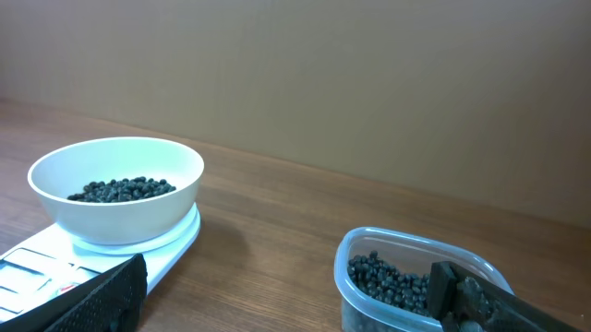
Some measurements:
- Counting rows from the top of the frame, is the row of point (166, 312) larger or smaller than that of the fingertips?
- larger
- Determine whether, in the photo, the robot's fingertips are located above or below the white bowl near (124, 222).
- below
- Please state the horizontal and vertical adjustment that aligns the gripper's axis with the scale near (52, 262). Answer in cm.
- 23.9 cm left, then 13.8 cm down
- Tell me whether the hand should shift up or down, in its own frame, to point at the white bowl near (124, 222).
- down
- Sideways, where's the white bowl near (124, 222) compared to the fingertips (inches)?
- 6.1 in left
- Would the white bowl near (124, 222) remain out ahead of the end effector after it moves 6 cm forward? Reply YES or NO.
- YES
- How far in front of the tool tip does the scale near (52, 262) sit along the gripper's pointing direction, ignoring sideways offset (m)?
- 0.153 m
